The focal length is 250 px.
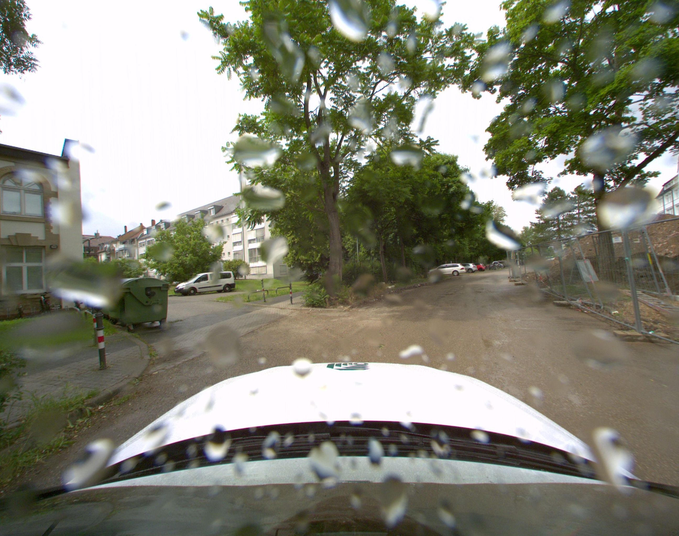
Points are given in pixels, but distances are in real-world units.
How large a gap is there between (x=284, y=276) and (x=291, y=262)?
17.0 metres

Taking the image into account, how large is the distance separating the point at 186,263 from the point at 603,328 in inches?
1298

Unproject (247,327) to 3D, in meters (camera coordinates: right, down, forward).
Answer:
(-2.67, 1.65, 7.01)

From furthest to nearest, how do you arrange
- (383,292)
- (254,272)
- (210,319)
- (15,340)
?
(254,272)
(383,292)
(210,319)
(15,340)

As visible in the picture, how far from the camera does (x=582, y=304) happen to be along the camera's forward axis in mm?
7342

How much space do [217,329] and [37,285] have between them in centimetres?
1315

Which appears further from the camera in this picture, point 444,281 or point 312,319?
point 444,281

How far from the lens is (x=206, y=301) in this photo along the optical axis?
14.0 metres

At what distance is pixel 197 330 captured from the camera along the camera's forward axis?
699 centimetres

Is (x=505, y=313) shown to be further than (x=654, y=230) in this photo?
No

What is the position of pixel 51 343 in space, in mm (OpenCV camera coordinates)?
(-6357, 1651, 5511)

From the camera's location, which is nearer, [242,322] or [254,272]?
[242,322]

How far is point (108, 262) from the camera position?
62990mm

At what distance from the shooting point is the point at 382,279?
56.7ft

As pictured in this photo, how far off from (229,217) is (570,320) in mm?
48753

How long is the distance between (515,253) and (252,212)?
15861mm

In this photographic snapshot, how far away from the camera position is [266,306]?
1093 cm

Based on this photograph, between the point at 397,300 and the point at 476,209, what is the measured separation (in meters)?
14.7

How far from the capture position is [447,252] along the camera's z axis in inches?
1471

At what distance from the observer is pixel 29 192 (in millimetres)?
12431

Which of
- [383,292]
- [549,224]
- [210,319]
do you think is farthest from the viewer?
[549,224]

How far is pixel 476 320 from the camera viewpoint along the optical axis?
21.6 ft

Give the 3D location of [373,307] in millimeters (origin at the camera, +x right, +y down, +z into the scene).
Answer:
(1065, 1483, 9221)
